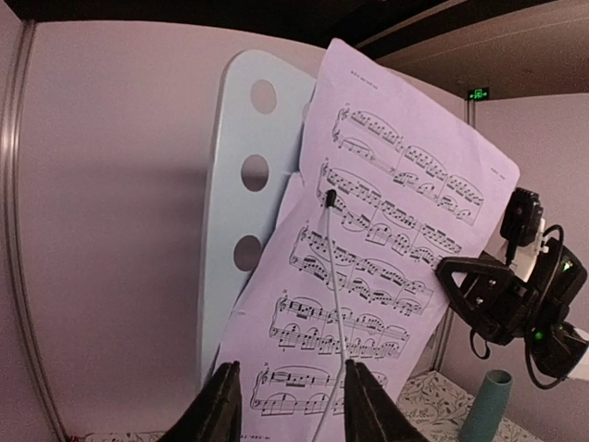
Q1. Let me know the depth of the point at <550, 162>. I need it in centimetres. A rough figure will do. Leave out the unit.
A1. 66

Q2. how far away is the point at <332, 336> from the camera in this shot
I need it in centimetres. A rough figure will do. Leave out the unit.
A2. 21

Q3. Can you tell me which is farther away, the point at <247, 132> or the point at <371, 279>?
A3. point at <371, 279>

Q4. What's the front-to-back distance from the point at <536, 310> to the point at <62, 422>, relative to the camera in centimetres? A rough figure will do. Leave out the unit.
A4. 24

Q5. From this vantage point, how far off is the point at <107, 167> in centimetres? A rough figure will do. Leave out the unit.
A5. 52

